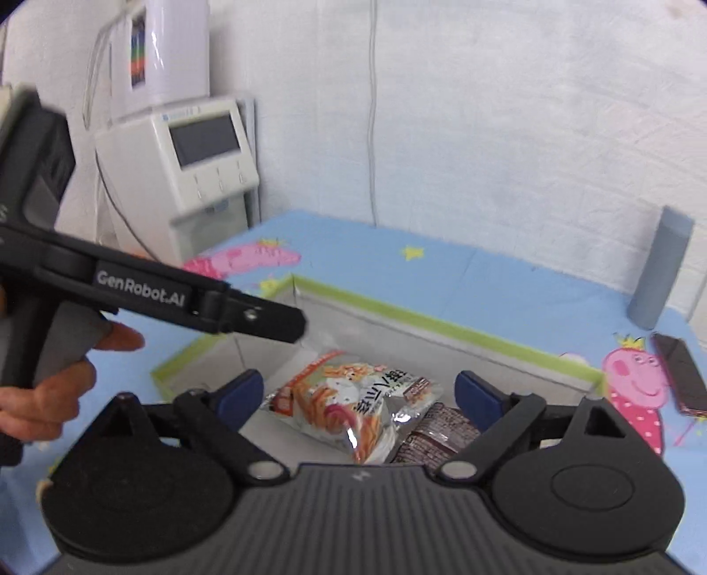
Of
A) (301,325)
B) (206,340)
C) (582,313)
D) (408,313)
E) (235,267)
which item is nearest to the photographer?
(301,325)

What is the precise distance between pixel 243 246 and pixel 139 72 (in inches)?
18.47

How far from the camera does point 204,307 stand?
11.3 cm

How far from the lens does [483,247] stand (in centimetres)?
55.5

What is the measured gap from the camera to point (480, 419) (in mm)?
107

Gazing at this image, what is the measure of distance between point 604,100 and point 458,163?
0.278 meters

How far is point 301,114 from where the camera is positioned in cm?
59.1

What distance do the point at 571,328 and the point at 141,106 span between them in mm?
869

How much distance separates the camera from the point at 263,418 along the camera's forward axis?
0.262 metres

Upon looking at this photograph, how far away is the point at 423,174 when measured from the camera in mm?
546

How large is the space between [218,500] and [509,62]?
0.569 meters

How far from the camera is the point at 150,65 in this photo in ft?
1.402

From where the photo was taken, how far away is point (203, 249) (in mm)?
679

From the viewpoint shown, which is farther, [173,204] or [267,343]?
[173,204]

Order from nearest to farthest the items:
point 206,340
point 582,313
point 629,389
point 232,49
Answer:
point 206,340 < point 629,389 < point 582,313 < point 232,49

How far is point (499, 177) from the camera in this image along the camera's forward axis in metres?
0.483

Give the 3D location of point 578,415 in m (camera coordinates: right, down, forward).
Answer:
(0.058, 0.033, 0.071)

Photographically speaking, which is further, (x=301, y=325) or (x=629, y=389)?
(x=629, y=389)

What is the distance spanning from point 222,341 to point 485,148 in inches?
18.56

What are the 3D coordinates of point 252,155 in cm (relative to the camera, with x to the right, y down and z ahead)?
(-25.7, -31.5, 67.0)

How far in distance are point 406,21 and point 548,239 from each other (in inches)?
17.46

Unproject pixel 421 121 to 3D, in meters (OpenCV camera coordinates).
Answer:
(0.094, -0.292, 0.497)
